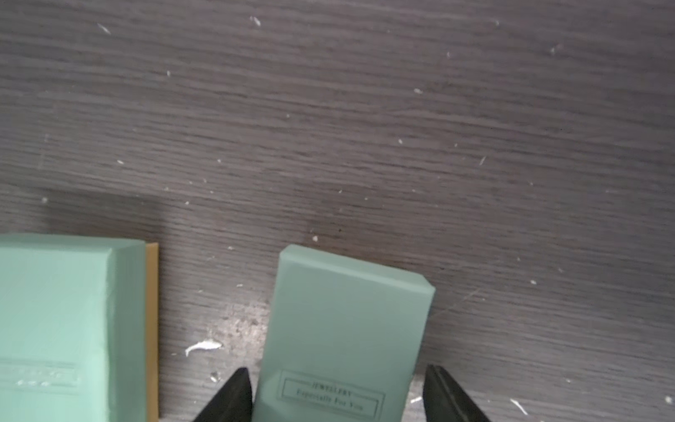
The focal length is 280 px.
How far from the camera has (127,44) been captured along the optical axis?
4.63 inches

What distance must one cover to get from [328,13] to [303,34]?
0.012 metres

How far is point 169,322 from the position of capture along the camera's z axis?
0.401 ft

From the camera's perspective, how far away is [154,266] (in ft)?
0.390

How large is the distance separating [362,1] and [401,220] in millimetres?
81

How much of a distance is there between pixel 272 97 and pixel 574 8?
12.0cm

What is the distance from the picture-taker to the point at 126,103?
0.119 meters

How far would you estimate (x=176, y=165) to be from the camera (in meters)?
0.119

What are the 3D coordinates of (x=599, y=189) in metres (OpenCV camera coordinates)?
(0.103, -0.008, 0.107)

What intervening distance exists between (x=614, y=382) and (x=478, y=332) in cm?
5.9

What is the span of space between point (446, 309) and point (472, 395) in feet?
0.121

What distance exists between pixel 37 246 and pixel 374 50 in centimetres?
13.5

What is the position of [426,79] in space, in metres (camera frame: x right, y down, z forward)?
(0.035, -0.048, 0.110)

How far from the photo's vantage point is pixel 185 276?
0.121 m

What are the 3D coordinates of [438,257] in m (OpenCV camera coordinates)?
(0.041, 0.018, 0.113)

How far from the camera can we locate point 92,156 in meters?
0.121

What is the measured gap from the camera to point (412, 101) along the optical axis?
11.1 centimetres

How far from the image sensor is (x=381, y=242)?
11.4 centimetres
